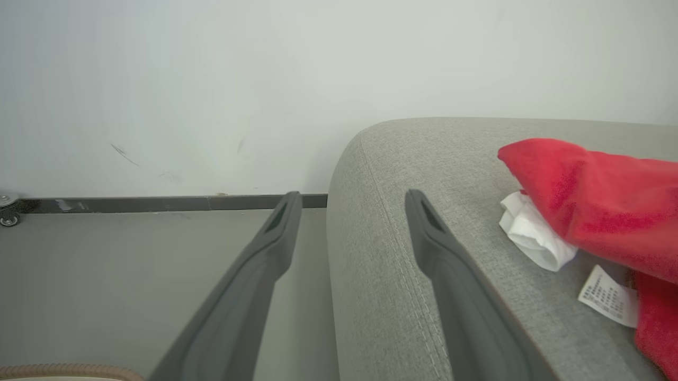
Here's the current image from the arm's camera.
Question: For the spot at pixel column 116, row 204 and the grey seat @ column 423, row 175, how much farther from the camera is the first?
Answer: Approx. 16.8 in

Question: For the dark skirting @ column 159, row 202 and the spot at pixel column 98, row 158, how much farther from the camera is the first?
Answer: Approx. 3.7 in

Question: For the spot at pixel column 158, row 130 and the spot at pixel column 81, row 314, how much farther from the camera is the first?
Answer: Approx. 3.7 in

Question: Has the spot at pixel column 64, row 20 got more than 43 in of space between it and the camera?
Answer: No

